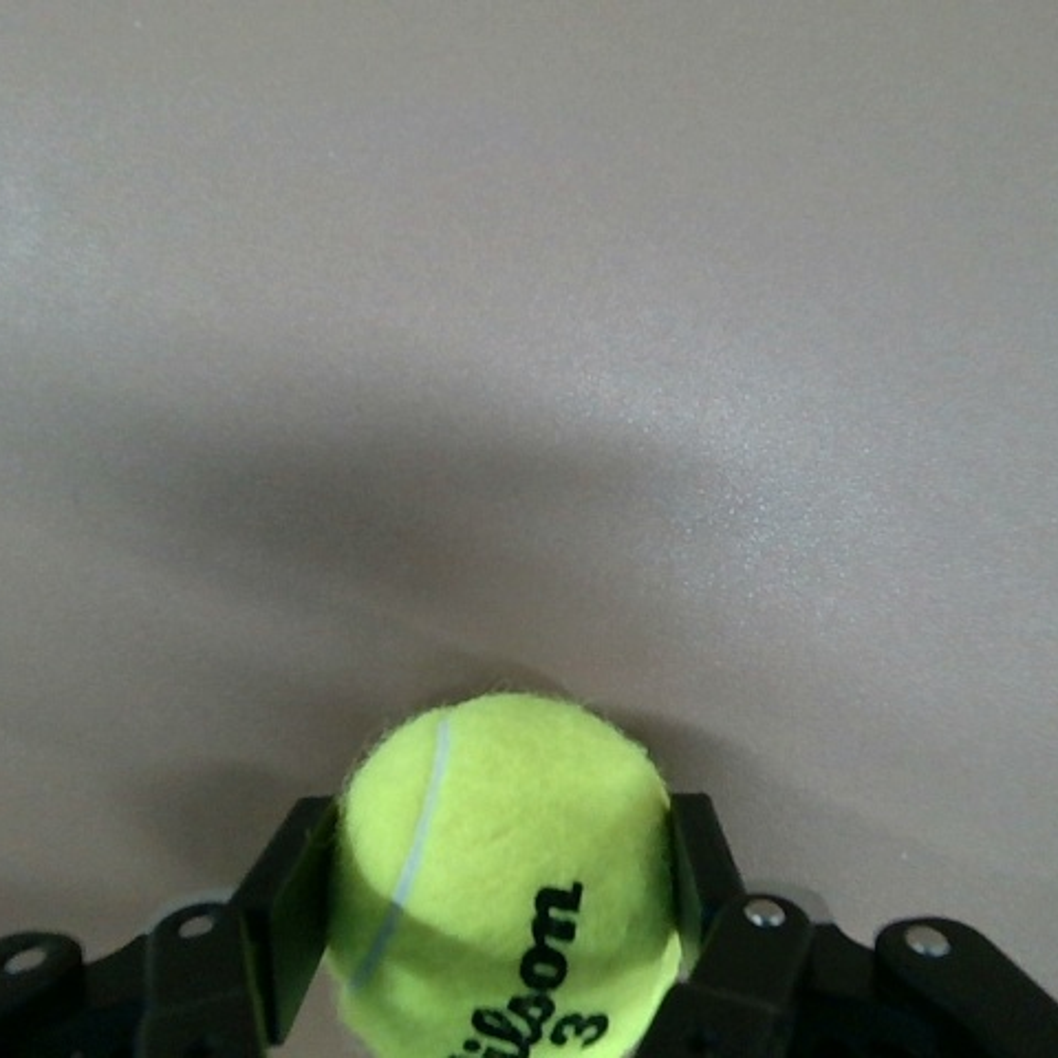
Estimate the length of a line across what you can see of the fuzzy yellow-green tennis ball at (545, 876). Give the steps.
Real span ≈ 5.3 cm
Endpoints: (333, 876), (671, 876)
Apparent span = 671 − 333 = 338 px
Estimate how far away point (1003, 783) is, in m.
0.183
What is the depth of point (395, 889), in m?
0.124
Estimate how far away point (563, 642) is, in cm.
18.2
